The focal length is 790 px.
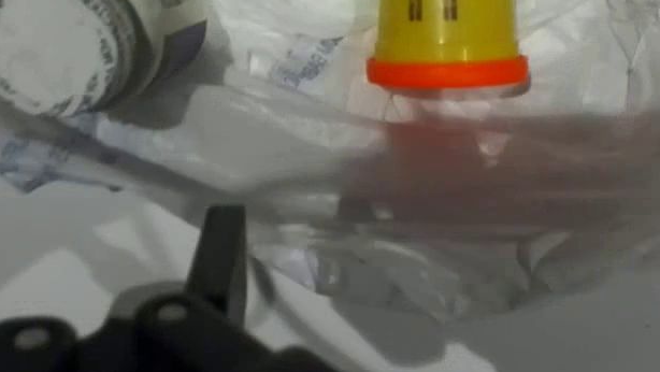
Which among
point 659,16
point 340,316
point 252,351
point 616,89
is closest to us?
point 252,351

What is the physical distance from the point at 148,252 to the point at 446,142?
134 mm

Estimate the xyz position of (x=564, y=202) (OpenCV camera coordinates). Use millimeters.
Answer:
(75, 5, 256)

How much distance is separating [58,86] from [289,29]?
0.090 metres

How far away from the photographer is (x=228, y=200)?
0.829 ft

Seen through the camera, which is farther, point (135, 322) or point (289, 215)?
point (289, 215)

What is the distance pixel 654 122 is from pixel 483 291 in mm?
78

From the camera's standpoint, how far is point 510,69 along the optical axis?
22.9cm

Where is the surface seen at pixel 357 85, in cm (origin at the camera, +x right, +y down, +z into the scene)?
(0.9, -3.5, 27.4)

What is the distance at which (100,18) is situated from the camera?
0.198m

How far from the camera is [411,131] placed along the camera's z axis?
10.57 inches

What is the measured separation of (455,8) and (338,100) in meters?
0.063

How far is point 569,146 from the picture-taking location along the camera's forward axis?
0.269 meters

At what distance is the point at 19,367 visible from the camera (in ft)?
0.335

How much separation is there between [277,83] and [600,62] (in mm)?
110

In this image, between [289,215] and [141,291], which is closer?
[289,215]

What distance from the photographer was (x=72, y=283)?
33.5 centimetres

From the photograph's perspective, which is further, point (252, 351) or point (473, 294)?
point (473, 294)

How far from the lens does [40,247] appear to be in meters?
0.330

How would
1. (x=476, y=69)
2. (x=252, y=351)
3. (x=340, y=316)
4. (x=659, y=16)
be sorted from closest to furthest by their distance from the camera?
(x=252, y=351), (x=476, y=69), (x=659, y=16), (x=340, y=316)

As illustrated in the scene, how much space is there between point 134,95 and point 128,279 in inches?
5.24

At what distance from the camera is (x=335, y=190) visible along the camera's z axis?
0.256 m

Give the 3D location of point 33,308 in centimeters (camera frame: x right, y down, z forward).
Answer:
(-12.8, 5.2, 34.2)
